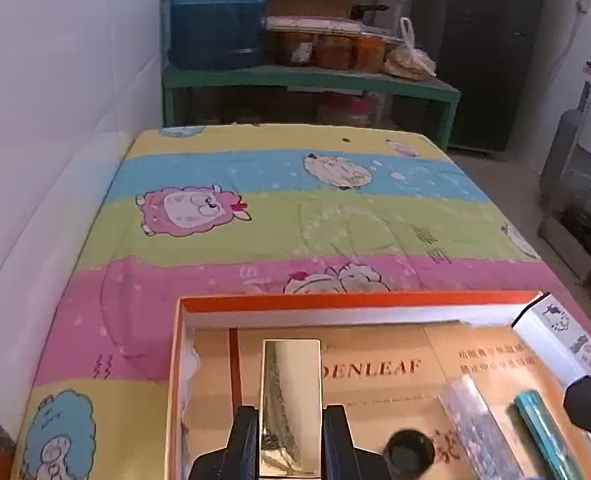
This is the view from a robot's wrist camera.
Of the shallow orange-rimmed cardboard box lid at (342, 304) and the small black round cap at (409, 453), which one is farther from the camera?
A: the shallow orange-rimmed cardboard box lid
B: the small black round cap
A: the shallow orange-rimmed cardboard box lid
From the camera, how far is the cartoon-sheep bedspread at (301, 211)?
A: 453 millimetres
B: 1042 millimetres
C: 687 millimetres
D: 1579 millimetres
A: 453 millimetres
For this photo, is the shiny gold rectangular lipstick-style case at (291, 422) or pixel (87, 126) closer to the camera?
A: pixel (87, 126)
B: the shiny gold rectangular lipstick-style case at (291, 422)
B: the shiny gold rectangular lipstick-style case at (291, 422)
Measured from the camera, is the teal glittery tube at (551, 443) farther than pixel (291, 224)?
A: No
B: Yes
A: No
Nearer to camera: pixel (473, 165), or pixel (248, 46)?
A: pixel (248, 46)
B: pixel (473, 165)
A: pixel (248, 46)
Measure how much further back pixel (481, 41) is relative to pixel (102, 82).
A: 1416 millimetres
B: 796 millimetres
A: 1416 millimetres
Camera distance of pixel (71, 292)?
A: 957 millimetres
B: 557 millimetres
C: 324 millimetres
C: 324 millimetres
